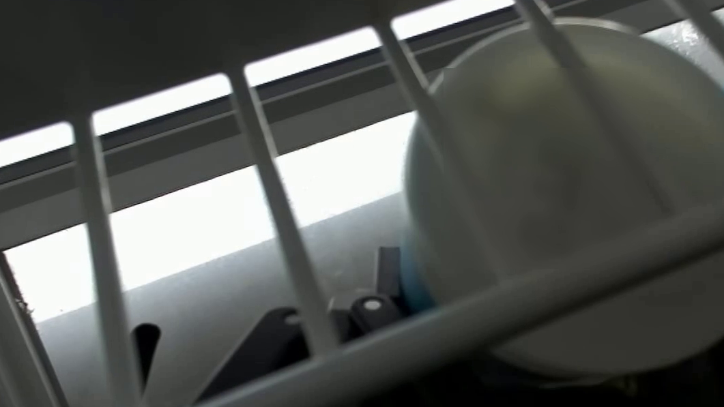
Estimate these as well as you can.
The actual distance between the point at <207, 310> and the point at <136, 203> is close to 123mm.
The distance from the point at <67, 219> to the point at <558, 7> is 516mm.
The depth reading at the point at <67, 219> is 481mm.
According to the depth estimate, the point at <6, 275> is 480mm from the camera.
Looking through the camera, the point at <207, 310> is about 501mm away.
